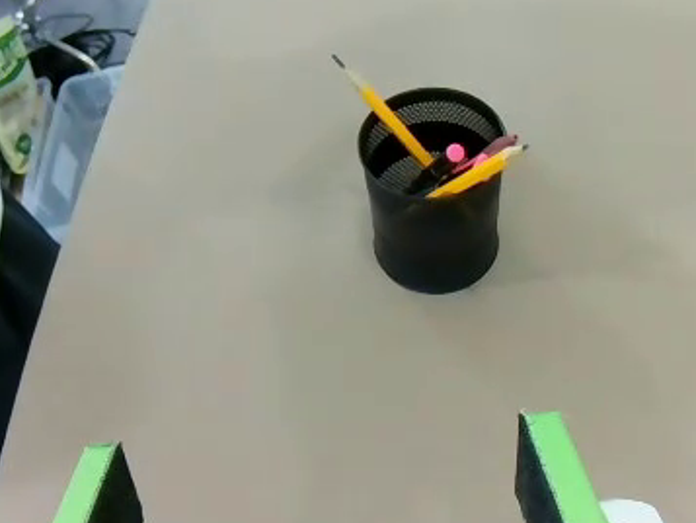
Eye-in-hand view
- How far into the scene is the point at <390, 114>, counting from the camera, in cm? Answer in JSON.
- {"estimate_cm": 37.9}
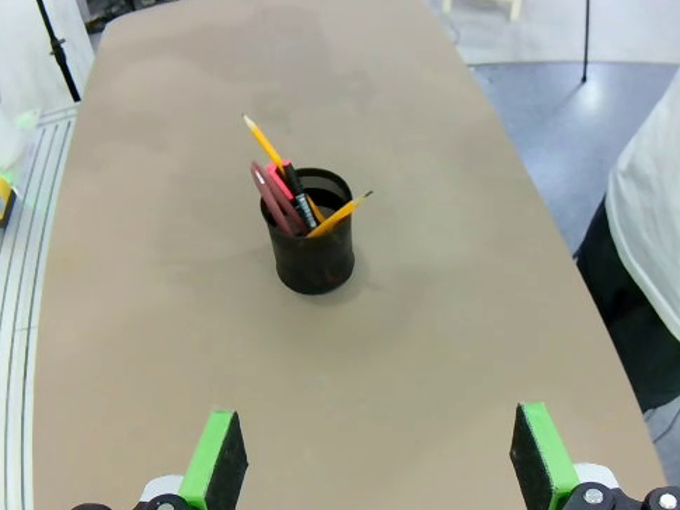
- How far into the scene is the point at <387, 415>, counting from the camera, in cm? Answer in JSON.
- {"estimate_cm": 43.9}
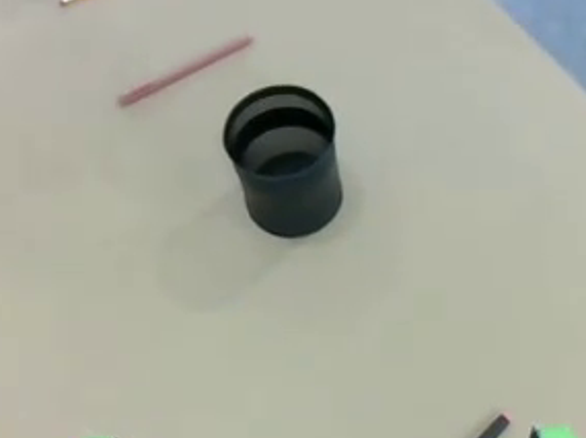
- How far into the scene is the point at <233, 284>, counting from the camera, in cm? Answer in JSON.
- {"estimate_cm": 59.6}
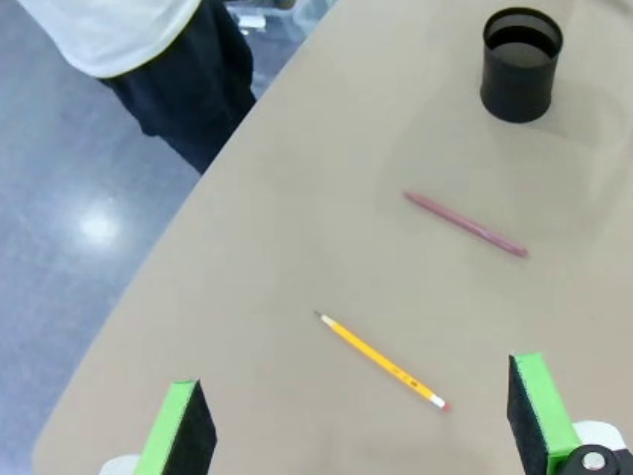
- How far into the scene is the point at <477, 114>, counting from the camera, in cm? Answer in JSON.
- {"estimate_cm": 59.1}
